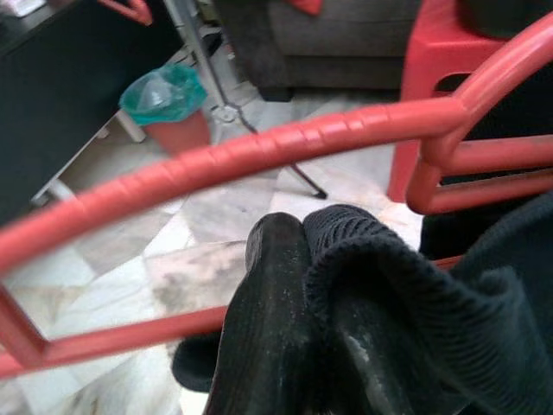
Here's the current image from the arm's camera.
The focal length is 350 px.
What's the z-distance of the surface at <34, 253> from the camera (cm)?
8.3
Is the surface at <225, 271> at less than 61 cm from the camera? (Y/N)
N.
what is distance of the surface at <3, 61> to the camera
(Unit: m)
0.825
